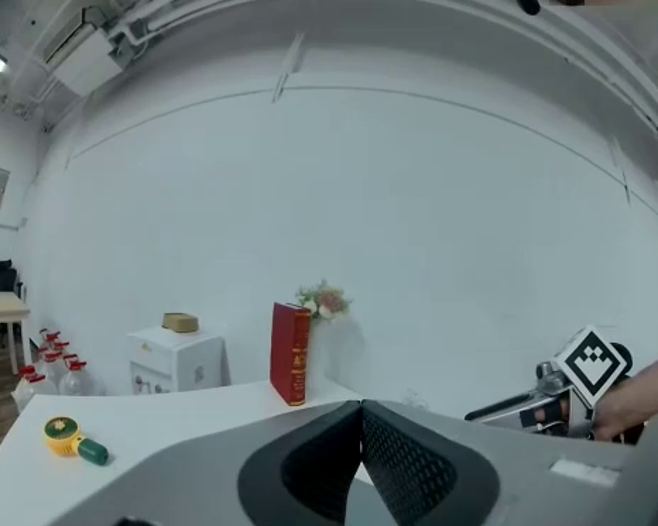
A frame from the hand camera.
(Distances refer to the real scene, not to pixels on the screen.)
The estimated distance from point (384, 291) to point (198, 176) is 1110mm.
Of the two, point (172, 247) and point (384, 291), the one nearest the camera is point (384, 291).
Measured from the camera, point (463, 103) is 925mm away.
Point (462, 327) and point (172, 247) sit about 1442mm from each other.
